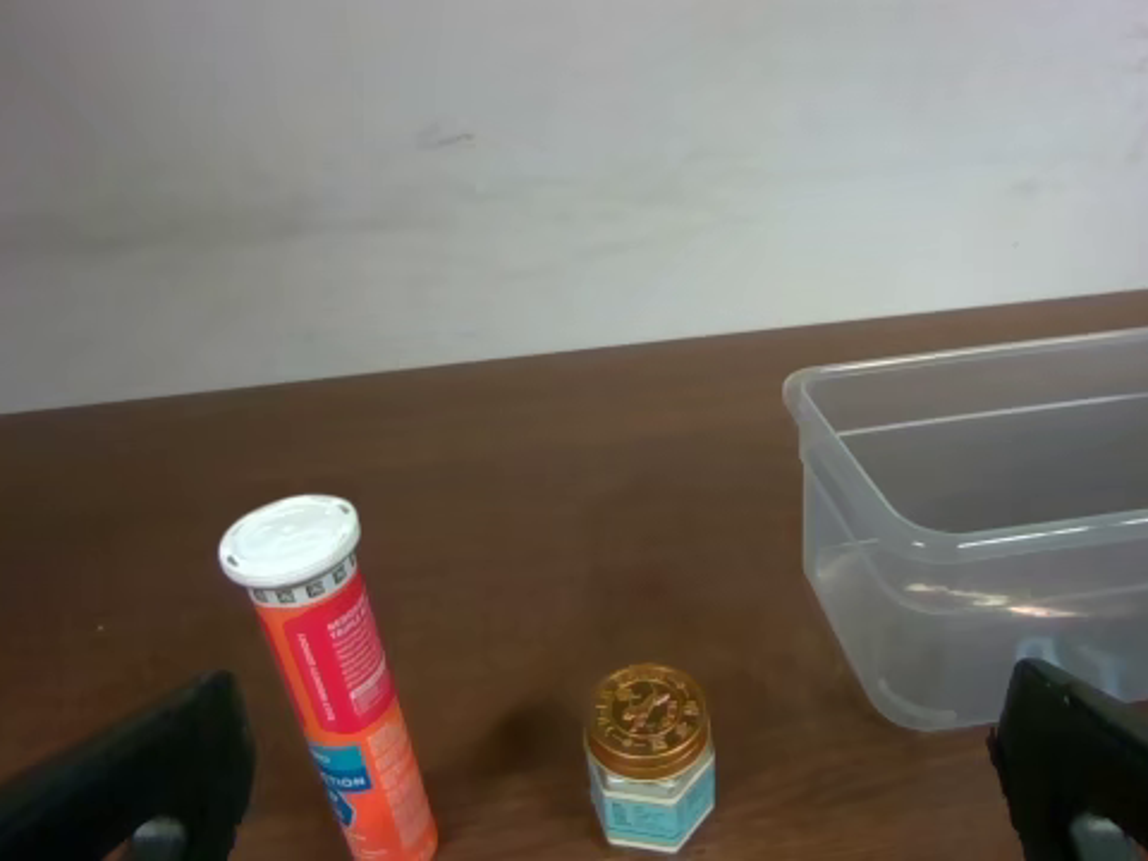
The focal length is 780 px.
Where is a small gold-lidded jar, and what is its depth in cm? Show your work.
Location: (646, 730)
Edge pixels: (590, 763), (712, 755)
Size in pixels = sqrt((712 - 590)**2 + (763 - 755)**2) = 122 px
Physical size ~ 3.8 cm
Distance = focal length * physical size / size in pixels = 780 * 3.8 / 122 = 24.3 cm
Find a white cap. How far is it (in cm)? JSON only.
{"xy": [290, 539], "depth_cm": 19.7}
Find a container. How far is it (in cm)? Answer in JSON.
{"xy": [1003, 546], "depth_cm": 24.7}
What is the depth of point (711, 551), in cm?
39.7
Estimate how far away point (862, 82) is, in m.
0.561
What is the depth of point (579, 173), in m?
0.566
